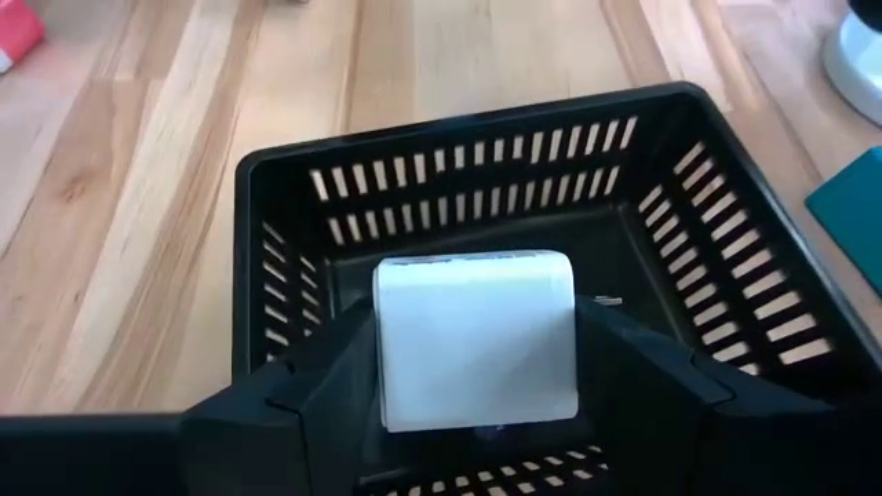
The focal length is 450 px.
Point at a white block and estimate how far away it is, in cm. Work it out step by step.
Location: (476, 310)
Edges: (471, 255), (482, 424)
Size in pixels = √((482 − 471)² + (424 − 255)²) = 169 px
Real size ≈ 3.8 cm
Depth = focal length × real size ÷ size in pixels = 450 × 3.8 ÷ 169 = 10.1 cm
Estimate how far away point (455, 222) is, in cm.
17.6
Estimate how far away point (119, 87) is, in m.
0.230
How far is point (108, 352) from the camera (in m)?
0.164
